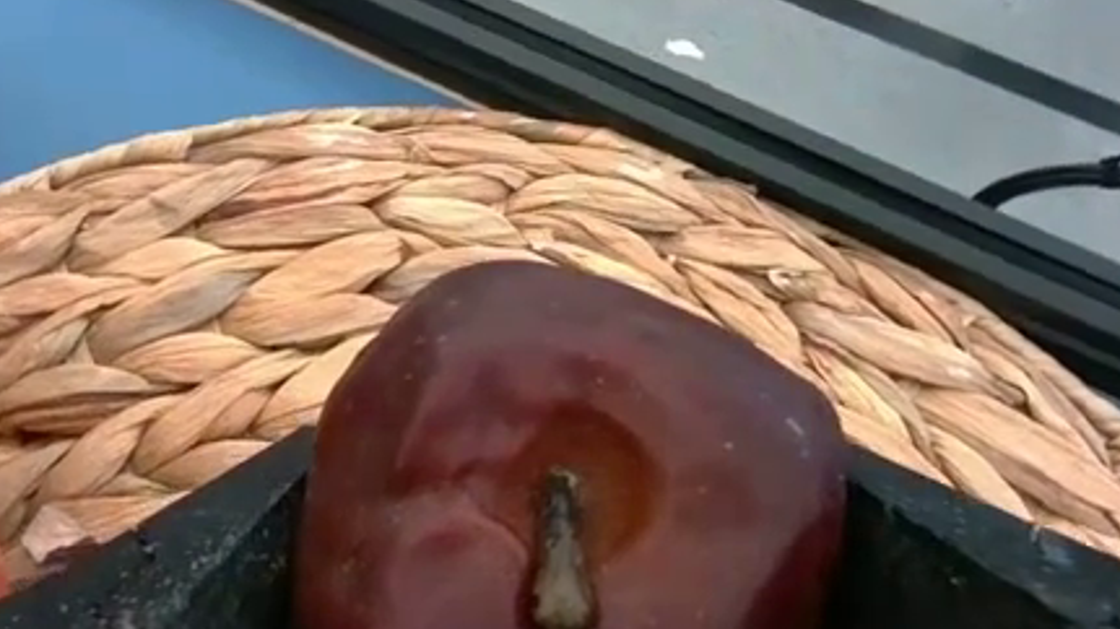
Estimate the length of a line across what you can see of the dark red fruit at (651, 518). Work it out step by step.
Actual size ≈ 5.3 cm
Edges: (302, 518), (840, 518)
Size in pixels = 840 − 302 = 538 px
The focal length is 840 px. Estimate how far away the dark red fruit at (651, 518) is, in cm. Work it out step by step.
Depth = focal length × actual size ÷ size in pixels = 840 × 5.3 ÷ 538 = 8.3 cm
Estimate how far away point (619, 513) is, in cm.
8.0
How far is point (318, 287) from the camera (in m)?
0.18
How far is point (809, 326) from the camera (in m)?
0.18
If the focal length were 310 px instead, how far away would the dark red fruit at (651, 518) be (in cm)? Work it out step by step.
Depth = focal length × actual size ÷ size in pixels = 310 × 5.3 ÷ 538 = 3.1 cm
